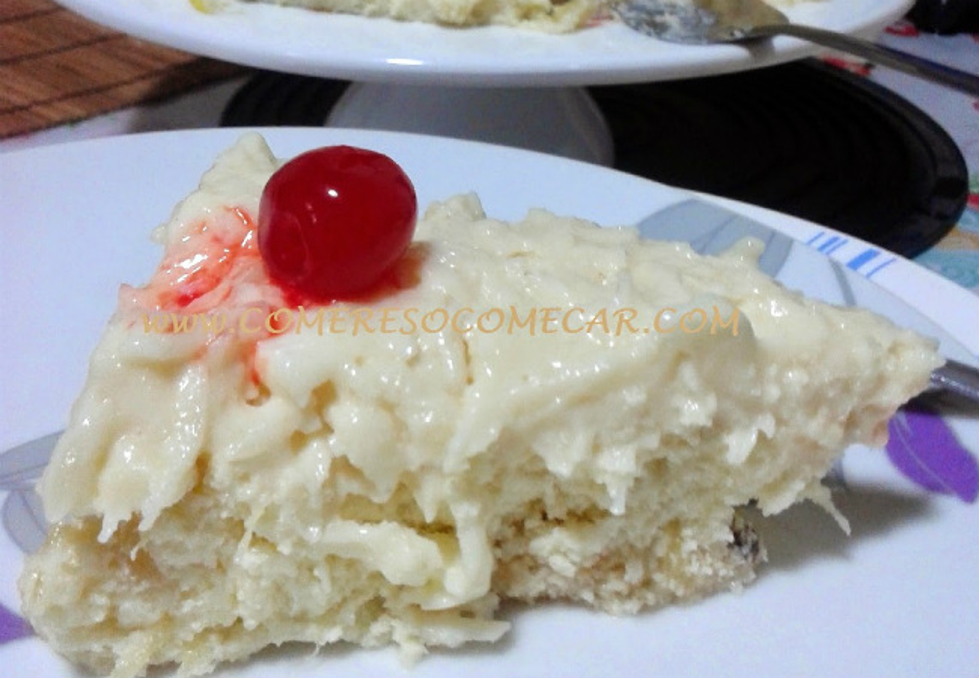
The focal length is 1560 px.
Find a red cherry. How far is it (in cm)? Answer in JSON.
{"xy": [335, 222], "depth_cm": 19.5}
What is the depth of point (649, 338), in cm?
19.2
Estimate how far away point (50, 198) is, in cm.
24.8
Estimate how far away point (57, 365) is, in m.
0.22
